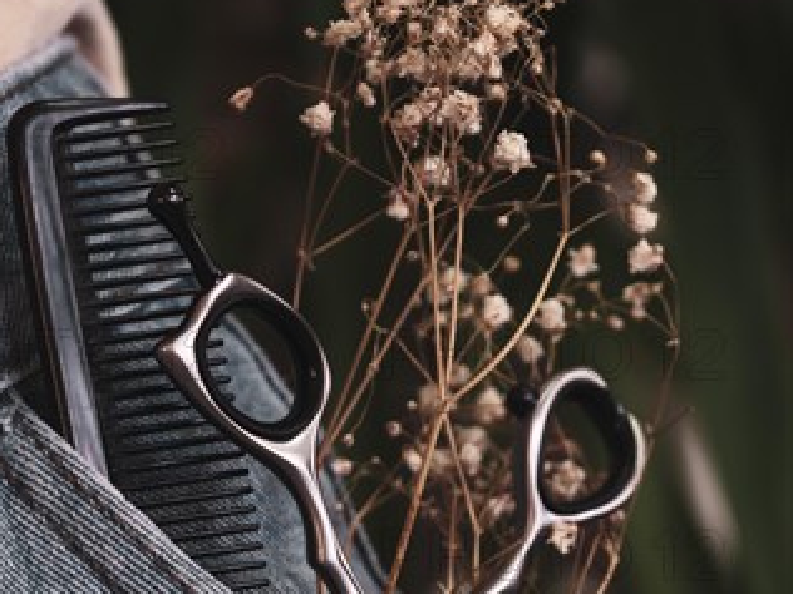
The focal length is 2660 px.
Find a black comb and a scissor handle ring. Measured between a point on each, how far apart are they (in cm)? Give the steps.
Black comb: at (124, 327), depth ≈ 49.5 cm
Scissor handle ring: at (292, 342), depth ≈ 47.0 cm
Offset across the image ≈ 3.2 cm
Depth offset = 49.5 − 47.0 = 2.5 cm
Straight-line distance = √(offset across the image² + depth offset²) = √(3.2² + 2.5²) = 4.1 cm
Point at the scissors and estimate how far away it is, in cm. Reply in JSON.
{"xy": [299, 469], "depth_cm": 46.4}
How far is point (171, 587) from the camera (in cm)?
44.7
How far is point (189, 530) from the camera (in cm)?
47.9
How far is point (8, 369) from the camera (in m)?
0.469
